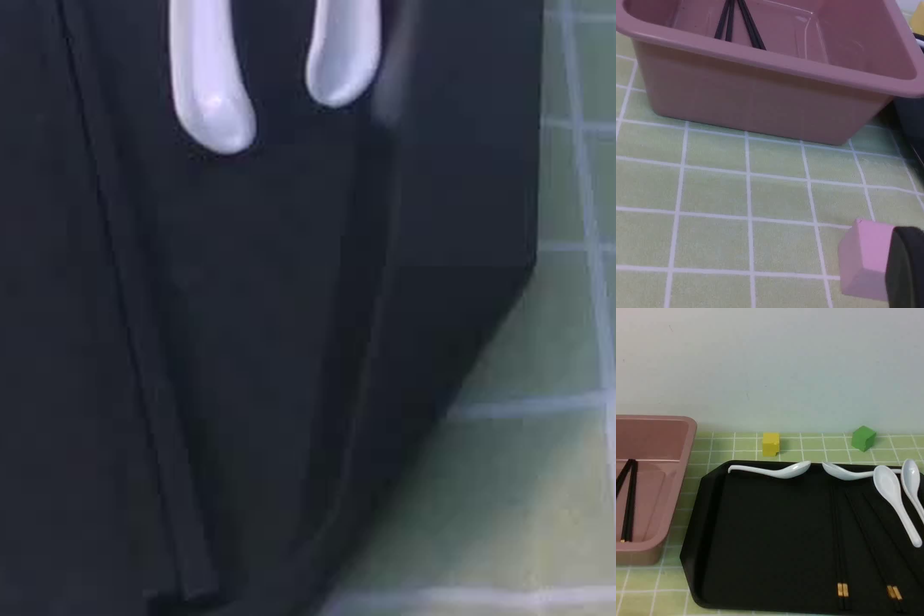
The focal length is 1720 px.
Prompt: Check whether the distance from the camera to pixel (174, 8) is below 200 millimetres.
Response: no

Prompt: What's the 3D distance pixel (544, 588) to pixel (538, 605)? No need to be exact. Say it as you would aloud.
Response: four millimetres

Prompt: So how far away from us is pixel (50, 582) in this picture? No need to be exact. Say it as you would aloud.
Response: three hundred three millimetres

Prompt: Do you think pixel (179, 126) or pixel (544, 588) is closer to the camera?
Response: pixel (544, 588)

